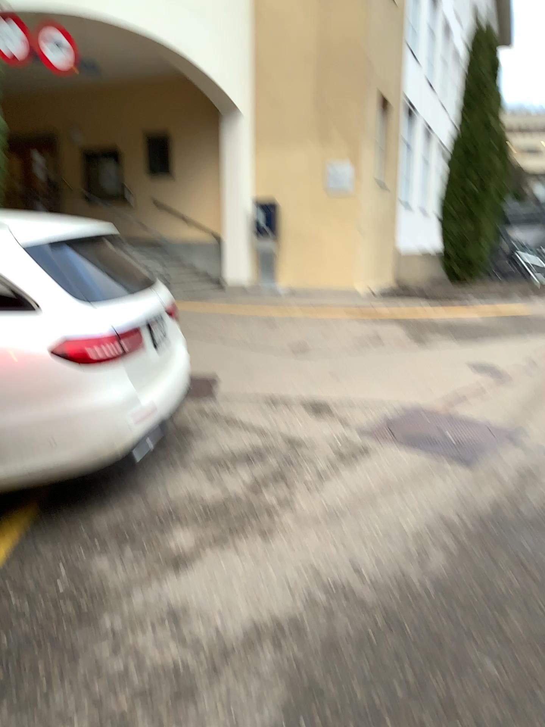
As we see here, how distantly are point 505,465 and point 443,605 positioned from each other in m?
1.58

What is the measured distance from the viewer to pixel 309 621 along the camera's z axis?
7.18 ft

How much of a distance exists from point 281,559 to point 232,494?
0.65 meters

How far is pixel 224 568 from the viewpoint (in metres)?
2.51

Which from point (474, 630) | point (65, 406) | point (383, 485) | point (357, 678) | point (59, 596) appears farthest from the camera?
point (383, 485)

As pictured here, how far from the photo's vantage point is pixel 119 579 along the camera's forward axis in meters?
2.44

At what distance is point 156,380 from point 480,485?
187cm

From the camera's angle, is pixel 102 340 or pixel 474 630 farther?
pixel 102 340

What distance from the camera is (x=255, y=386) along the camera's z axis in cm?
480

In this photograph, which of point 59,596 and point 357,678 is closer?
point 357,678

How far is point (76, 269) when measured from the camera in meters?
2.73

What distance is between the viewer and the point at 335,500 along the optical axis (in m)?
3.16

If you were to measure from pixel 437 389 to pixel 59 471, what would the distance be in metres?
3.05

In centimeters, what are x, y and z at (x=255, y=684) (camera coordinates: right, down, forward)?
(-5, 103, 189)

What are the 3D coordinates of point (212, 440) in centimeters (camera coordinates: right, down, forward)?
(-37, 54, 384)

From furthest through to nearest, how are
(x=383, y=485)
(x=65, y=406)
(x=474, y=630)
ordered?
(x=383, y=485), (x=65, y=406), (x=474, y=630)

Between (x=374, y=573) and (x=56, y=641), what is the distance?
123 cm

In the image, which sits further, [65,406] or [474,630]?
[65,406]

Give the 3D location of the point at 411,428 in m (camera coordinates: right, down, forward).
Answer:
(0.94, 0.49, 4.03)

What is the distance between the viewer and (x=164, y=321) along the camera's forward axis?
3441mm

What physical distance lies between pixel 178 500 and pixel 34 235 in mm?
1458

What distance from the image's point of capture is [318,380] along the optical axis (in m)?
4.91

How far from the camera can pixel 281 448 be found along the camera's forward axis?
12.3 ft
